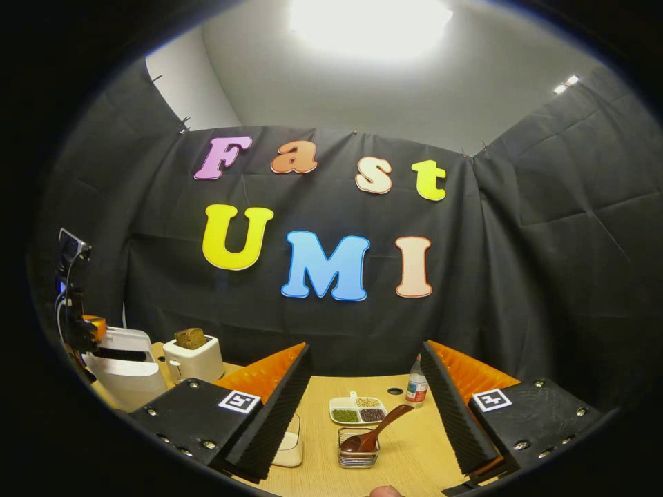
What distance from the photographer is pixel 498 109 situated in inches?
52.04

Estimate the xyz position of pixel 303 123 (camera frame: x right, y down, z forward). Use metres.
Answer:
(-0.418, -1.773, 2.371)

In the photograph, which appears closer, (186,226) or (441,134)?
(186,226)

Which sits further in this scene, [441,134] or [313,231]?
[441,134]

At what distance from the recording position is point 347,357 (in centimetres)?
82.3

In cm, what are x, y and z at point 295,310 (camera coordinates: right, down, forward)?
(-15.4, 28.6, 86.8)

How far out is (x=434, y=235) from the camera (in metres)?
0.98

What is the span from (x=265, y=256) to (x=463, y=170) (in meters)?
1.25

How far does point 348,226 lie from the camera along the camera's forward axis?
0.97 meters

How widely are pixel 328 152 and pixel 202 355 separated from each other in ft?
3.74

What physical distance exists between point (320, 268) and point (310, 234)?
6.77 inches

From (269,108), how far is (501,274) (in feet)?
9.77

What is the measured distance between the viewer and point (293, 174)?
1.01 metres

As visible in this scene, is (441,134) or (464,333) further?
(441,134)

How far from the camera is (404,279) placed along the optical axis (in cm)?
90.9

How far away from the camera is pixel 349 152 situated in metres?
1.08

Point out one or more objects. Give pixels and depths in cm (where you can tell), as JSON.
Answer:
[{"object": "wooden table", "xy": [407, 455]}, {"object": "brown wooden spoon", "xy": [375, 433]}, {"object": "white toaster", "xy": [193, 355], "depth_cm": 46.6}, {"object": "wire chopstick holder", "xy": [358, 456]}, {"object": "small bottle", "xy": [416, 386], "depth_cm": 45.8}]

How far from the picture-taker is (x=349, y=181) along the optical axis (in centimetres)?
103.1
